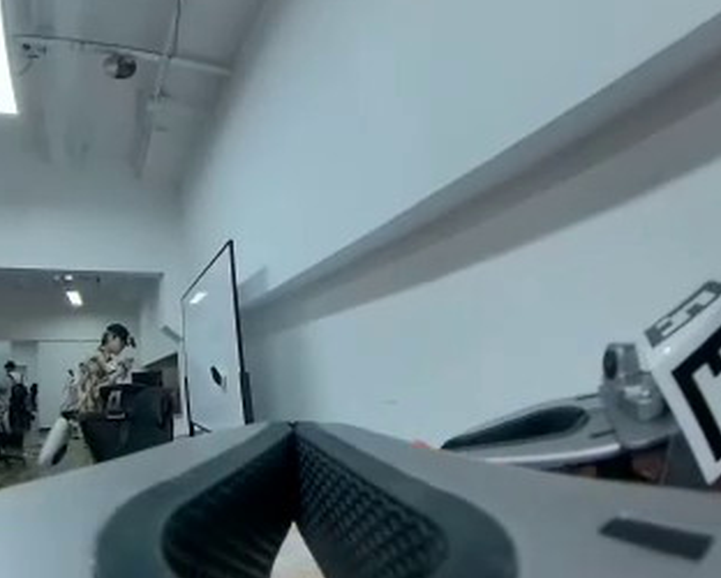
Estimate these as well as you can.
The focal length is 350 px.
How far is the spot at [5, 206] from where the picture was taken, in m?
=> 1.99
How far is the spot at [192, 299] from where the picture was taken, in m?
=> 1.99
How far is the spot at [403, 329] from where the picture was taken, in m?
=> 1.12
